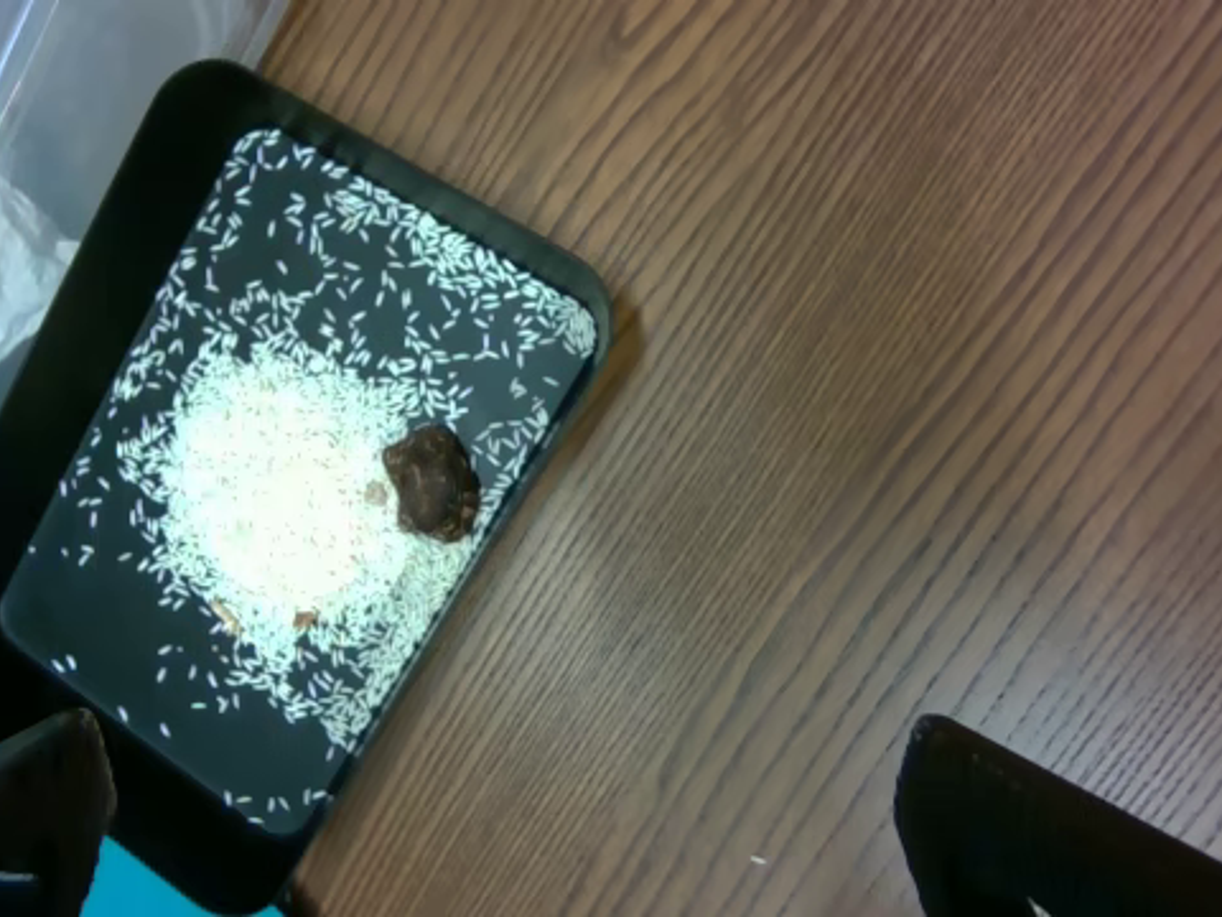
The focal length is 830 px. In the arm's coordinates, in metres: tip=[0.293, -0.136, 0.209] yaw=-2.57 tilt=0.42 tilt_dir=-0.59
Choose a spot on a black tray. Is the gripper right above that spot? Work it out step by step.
Black tray: pixel (39, 536)
Spot straight below the gripper: (602, 521)
Error right in the image ≈ -0.241 m
Error up in the image ≈ -0.014 m
Image right, in the arm's axes = (cos(yaw), sin(yaw)) = (cos(-2.57), sin(-2.57)) = (-0.841, -0.541)
Image up, in the arm's axes = (-sin(yaw), cos(yaw)) = (0.541, -0.841)
Move = error right × image right + error up × image up = -0.241 × (-0.841, -0.541) + (-0.014) × (0.541, -0.841) = (0.195, 0.142) m
Target = tip + move = (0.293, -0.136) + (0.195, 0.142) = (0.488, 0.006) m
Length of the move = √(0.195² + 0.142²) = 0.241 m
Lined up (within 0.02 m)? 0.241 ≥ 0.02, so no
